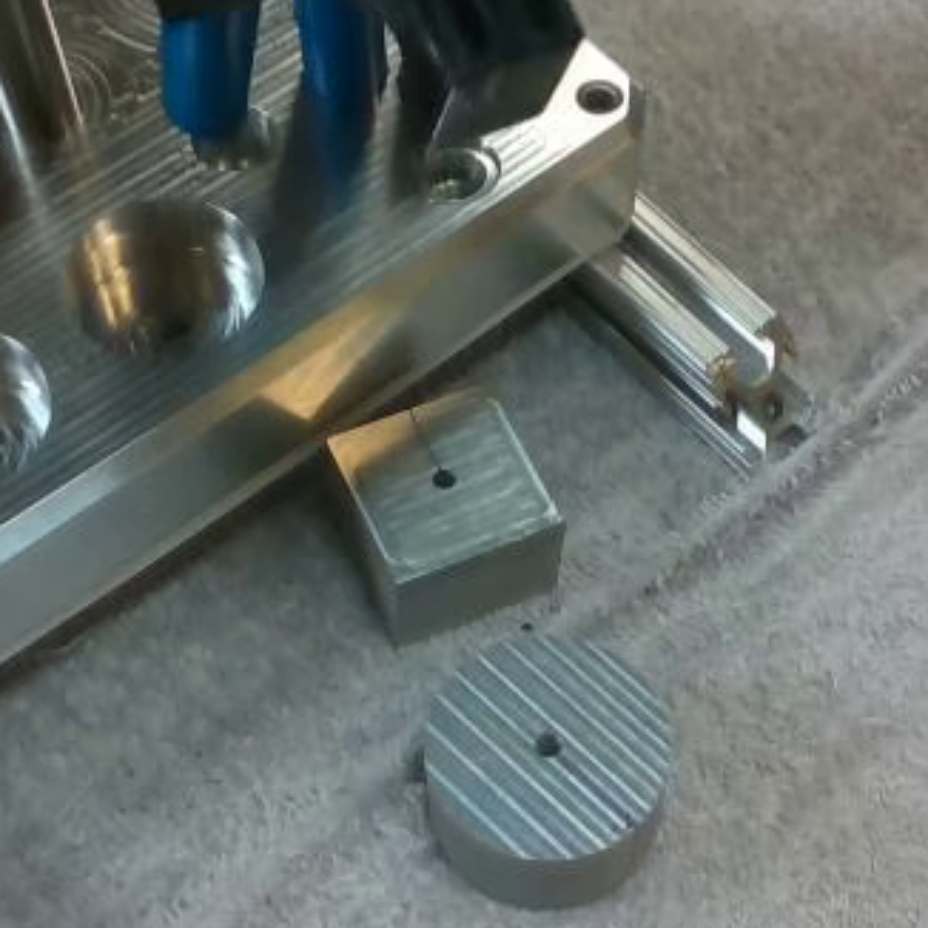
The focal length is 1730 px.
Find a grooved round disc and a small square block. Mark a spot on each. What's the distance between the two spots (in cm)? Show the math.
Grooved round disc: at (547, 758), depth ≈ 34.0 cm
Small square block: at (442, 516), depth ≈ 36.4 cm
Gap across the image ≈ 5.4 cm
Depth gap = 36.4 - 34.0 = 2.4 cm
Straight-line distance = √(gap across the image² + depth gap²) = √(5.4² + 2.4²) = 5.9 cm
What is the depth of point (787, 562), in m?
0.393
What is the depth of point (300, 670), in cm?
37.9
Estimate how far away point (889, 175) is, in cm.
44.7
